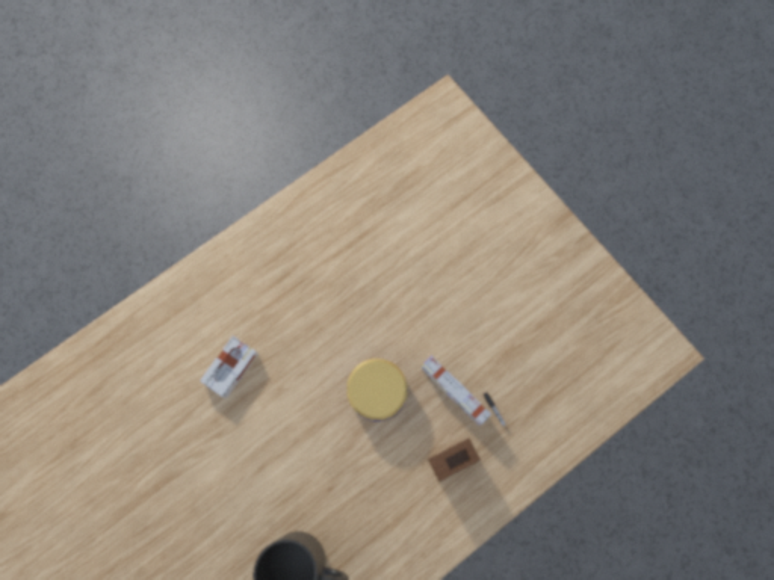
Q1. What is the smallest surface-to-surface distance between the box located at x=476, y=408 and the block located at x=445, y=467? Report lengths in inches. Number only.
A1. 1

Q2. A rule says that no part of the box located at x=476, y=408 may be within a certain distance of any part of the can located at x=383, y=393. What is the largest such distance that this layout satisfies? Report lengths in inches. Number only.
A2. 1

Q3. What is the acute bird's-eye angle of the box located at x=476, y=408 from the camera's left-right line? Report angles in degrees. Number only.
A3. 45

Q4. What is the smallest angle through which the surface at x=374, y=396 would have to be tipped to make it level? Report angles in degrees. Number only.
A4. 0

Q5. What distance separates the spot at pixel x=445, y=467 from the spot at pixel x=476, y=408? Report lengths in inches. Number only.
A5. 4

